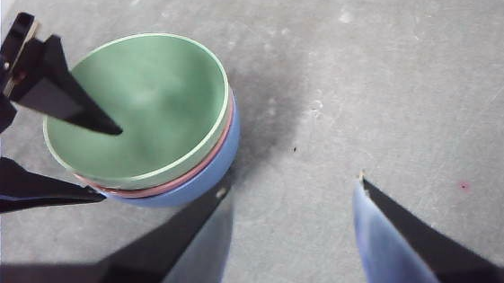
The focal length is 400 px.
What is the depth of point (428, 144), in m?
0.377
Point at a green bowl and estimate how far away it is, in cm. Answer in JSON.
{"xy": [160, 84], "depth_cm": 40.9}
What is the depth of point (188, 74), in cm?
39.7
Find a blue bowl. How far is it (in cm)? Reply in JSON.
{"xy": [190, 190], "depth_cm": 34.3}
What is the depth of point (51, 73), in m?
0.280
